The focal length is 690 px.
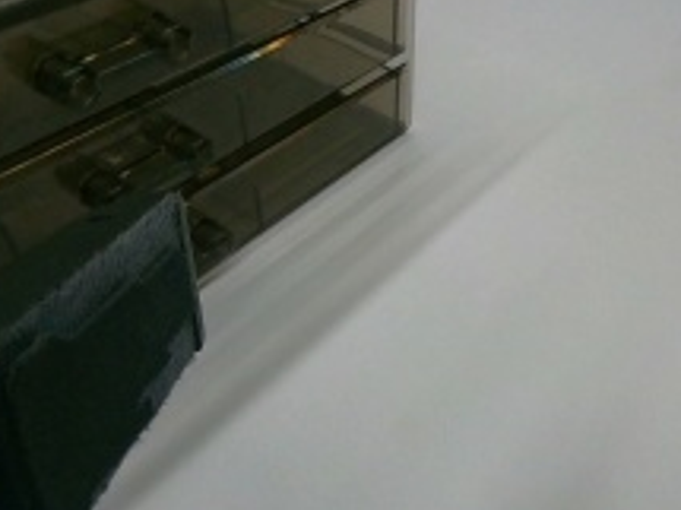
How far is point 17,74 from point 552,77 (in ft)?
0.776

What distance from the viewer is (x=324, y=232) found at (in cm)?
25.2

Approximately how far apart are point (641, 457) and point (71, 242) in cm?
16.6

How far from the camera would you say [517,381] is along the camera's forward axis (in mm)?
205

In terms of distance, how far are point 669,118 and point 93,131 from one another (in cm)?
24.1

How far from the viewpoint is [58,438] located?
0.070 meters

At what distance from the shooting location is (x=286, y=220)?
257 millimetres

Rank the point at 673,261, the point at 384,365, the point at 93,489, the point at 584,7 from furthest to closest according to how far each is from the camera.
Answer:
1. the point at 584,7
2. the point at 673,261
3. the point at 384,365
4. the point at 93,489

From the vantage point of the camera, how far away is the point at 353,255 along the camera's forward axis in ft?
0.802

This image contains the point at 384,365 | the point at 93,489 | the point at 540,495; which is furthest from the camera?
the point at 384,365

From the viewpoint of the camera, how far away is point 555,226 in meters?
0.251

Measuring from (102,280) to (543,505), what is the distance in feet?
0.469

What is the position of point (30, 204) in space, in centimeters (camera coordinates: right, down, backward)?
(-7.2, -1.2, -18.0)

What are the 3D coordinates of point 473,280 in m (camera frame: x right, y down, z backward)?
(0.046, 0.009, -0.234)

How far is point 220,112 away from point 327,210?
0.064 meters

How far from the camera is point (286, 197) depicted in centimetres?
25.0

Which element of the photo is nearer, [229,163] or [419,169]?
[229,163]

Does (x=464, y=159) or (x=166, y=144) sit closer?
(x=166, y=144)

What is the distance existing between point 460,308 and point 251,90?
0.095 m

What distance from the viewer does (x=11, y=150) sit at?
0.557ft

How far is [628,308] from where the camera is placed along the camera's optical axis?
22.2 centimetres

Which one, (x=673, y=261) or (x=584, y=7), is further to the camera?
(x=584, y=7)

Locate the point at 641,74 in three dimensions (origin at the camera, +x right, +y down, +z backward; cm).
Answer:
(15.0, -9.1, -32.1)
